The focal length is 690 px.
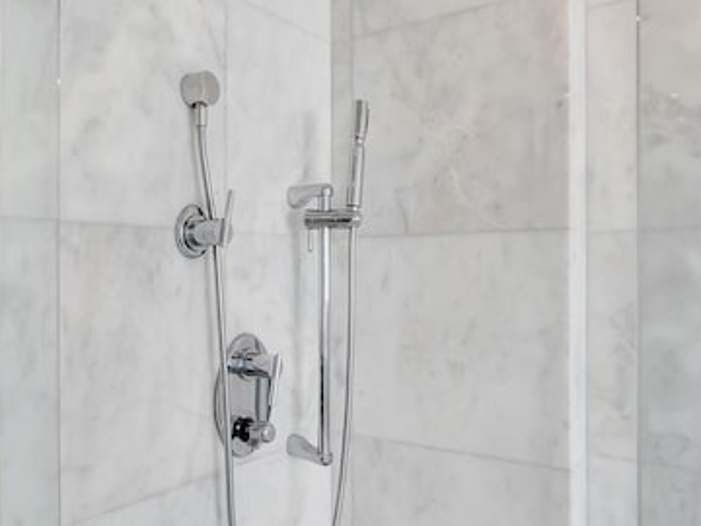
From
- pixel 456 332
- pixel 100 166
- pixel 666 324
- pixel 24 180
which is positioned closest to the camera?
pixel 24 180

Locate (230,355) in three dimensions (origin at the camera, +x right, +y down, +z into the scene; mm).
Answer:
(-230, 176, 1302)

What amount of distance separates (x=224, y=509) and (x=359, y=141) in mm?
763

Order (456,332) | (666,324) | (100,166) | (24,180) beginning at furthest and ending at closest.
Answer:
1. (456,332)
2. (666,324)
3. (100,166)
4. (24,180)

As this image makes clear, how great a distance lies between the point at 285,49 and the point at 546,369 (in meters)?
0.83

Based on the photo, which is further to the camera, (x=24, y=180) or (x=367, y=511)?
(x=367, y=511)

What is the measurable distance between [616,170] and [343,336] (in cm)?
66

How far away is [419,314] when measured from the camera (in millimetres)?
1514

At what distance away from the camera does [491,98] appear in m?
1.43

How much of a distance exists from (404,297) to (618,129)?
21.0 inches

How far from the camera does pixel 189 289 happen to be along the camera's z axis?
1.20 m

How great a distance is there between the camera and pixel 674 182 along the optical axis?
3.93 feet

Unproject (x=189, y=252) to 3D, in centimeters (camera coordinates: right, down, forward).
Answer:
(-28, -2, 118)

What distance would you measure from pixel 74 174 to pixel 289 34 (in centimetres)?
67

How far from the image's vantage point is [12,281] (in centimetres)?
80

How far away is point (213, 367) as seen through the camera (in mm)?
1260

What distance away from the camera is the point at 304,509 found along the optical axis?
1.54 metres

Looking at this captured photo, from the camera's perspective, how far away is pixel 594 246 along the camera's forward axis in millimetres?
1438

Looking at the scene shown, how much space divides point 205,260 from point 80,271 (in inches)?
11.1

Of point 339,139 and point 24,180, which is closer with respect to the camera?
point 24,180

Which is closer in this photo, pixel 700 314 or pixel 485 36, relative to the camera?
pixel 700 314

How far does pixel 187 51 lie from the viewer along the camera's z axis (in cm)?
119

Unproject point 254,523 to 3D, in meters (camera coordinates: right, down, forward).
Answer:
(-0.19, 0.51, 1.38)
